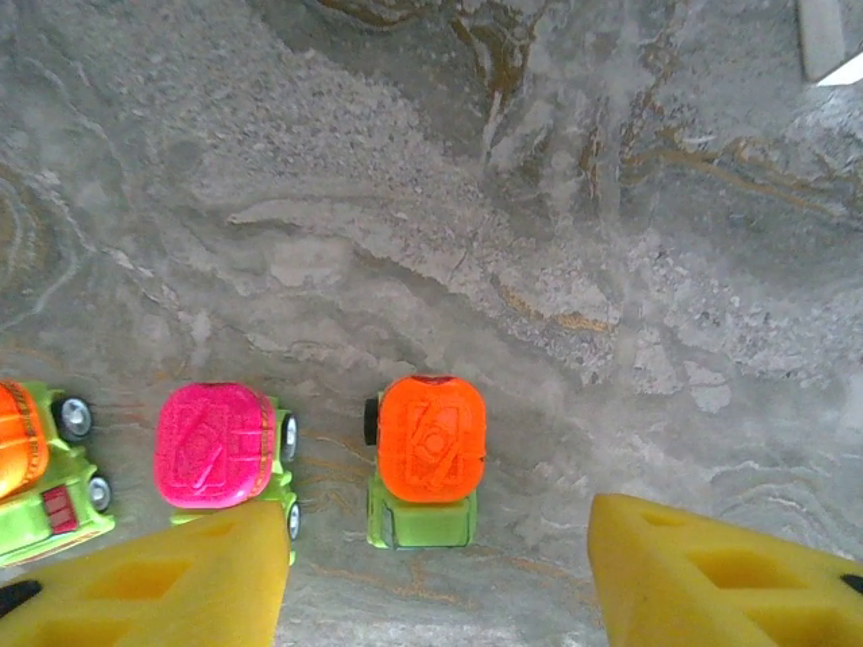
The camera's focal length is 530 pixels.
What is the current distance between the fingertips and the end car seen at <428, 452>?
28mm
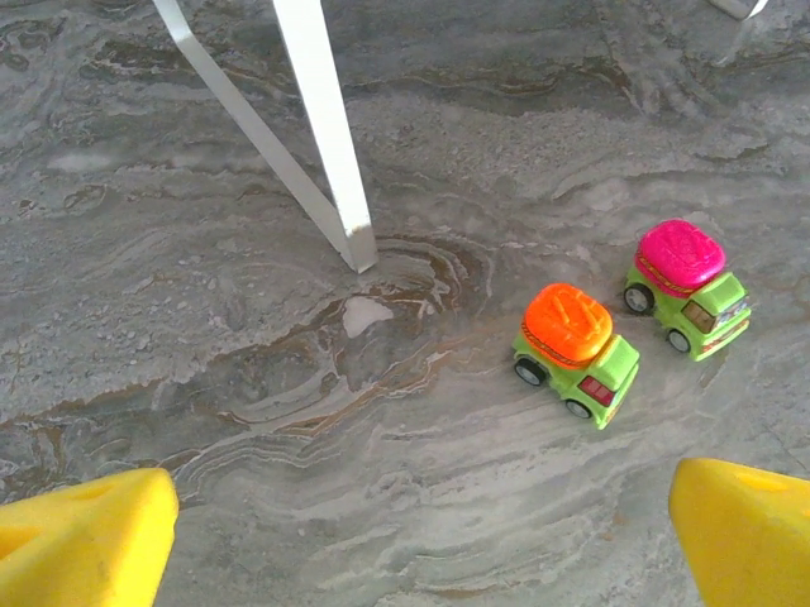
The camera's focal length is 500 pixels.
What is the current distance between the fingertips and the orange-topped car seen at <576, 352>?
100mm
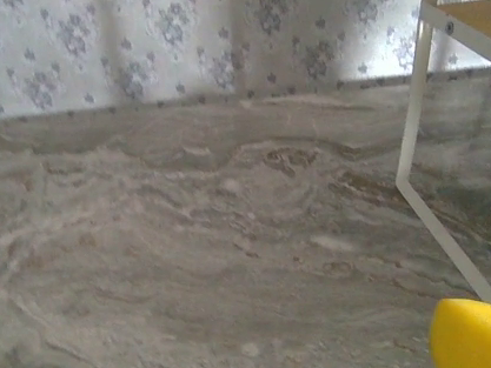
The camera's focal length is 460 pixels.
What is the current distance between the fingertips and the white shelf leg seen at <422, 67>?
322mm
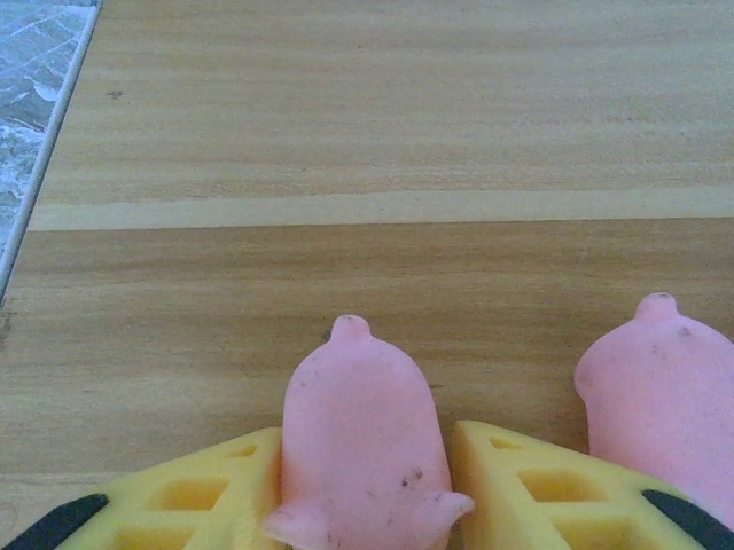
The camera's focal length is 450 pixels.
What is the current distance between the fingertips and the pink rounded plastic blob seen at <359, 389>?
22mm
